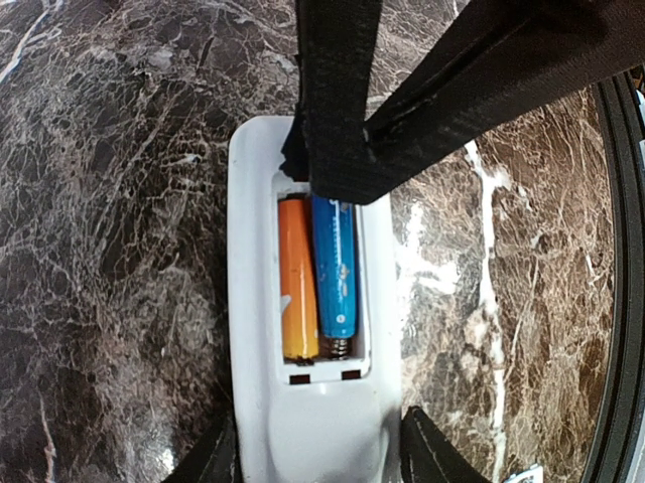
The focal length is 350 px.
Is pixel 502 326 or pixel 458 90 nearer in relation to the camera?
pixel 458 90

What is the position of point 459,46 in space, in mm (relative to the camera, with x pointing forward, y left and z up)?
(59, -30, 41)

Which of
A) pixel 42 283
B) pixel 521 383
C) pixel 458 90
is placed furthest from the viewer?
pixel 521 383

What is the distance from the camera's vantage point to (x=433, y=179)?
127mm

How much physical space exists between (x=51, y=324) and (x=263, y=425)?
7.8 centimetres

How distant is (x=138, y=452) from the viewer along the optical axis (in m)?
0.088

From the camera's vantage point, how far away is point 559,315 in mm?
125

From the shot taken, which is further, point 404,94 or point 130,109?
point 130,109

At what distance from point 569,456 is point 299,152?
0.181 m

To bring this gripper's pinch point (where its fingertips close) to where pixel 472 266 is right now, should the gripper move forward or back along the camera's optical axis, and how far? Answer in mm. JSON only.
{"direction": "forward", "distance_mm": 29}

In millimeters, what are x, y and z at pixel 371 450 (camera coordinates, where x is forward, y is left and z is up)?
(82, -16, -57)

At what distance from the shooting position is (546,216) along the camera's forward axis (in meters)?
0.135

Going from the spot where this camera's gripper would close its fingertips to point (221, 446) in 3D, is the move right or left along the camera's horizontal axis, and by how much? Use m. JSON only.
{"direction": "left", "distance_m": 0.025}

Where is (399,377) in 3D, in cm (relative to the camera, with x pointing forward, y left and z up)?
(9.1, -2.4, -3.8)

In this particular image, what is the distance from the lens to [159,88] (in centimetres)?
11.6

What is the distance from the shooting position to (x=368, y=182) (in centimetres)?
7.2

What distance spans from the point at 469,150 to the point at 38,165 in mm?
174

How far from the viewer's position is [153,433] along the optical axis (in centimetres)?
9.0

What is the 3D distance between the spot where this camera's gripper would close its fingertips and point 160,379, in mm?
52

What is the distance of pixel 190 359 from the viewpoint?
9.8 cm

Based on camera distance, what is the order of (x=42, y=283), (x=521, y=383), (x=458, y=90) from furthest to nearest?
1. (x=521, y=383)
2. (x=42, y=283)
3. (x=458, y=90)

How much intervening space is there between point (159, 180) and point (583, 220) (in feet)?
0.634

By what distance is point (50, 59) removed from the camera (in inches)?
4.33

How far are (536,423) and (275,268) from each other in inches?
5.09

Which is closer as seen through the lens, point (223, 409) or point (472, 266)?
point (223, 409)

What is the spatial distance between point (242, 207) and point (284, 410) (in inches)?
2.16

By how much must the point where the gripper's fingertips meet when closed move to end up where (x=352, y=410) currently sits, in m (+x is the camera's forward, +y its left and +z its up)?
(-0.009, -0.008, 0.010)
